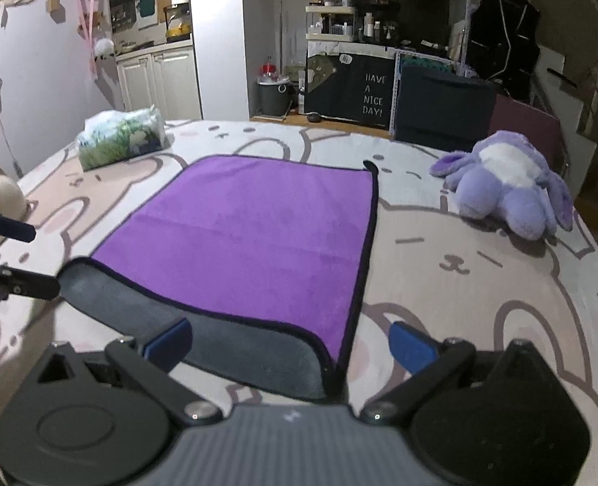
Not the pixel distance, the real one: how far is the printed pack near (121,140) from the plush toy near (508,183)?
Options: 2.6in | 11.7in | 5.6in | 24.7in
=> 24.7in
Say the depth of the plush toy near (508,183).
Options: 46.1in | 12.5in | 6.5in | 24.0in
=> 12.5in
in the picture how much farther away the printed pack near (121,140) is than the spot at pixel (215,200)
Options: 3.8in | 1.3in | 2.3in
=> 3.8in
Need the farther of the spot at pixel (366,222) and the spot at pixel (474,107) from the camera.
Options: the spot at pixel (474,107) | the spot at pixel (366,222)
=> the spot at pixel (474,107)
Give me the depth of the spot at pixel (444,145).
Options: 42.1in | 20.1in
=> 42.1in
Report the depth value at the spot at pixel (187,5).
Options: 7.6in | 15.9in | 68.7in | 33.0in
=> 68.7in
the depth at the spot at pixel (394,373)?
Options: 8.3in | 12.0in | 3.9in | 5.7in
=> 8.3in
